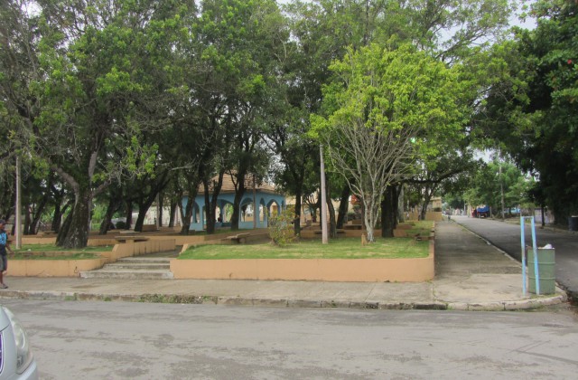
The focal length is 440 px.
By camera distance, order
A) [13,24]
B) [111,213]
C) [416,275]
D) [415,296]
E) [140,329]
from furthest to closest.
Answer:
[111,213] → [13,24] → [416,275] → [415,296] → [140,329]

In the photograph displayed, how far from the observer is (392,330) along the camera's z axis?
22.1ft

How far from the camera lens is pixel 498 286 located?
401 inches

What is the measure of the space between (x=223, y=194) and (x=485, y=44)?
77.5ft

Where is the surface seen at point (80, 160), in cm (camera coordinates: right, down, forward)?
(-836, -118, 1772)

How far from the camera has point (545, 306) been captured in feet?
27.8

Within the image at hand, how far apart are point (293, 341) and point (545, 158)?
70.3ft

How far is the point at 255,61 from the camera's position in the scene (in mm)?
16719

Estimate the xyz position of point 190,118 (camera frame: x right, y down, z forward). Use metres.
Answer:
(-3.96, -2.88, 17.67)

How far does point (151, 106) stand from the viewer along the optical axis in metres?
15.8

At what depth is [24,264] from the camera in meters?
14.1

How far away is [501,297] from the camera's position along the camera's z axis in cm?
899

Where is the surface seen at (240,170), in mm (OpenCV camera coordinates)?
(-2640, -1061, 24109)

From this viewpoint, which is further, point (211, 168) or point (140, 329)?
point (211, 168)

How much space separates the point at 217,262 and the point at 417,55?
9150mm

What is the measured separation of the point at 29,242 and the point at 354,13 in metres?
19.3

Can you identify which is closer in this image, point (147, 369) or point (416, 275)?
point (147, 369)

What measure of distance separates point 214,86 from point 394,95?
6726 mm

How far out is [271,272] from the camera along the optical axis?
12.1 metres

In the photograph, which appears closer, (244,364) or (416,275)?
(244,364)

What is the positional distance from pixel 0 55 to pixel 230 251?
10.1 m

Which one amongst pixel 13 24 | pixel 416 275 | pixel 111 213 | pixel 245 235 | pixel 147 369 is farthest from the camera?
pixel 111 213

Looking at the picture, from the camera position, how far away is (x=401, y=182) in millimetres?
21062
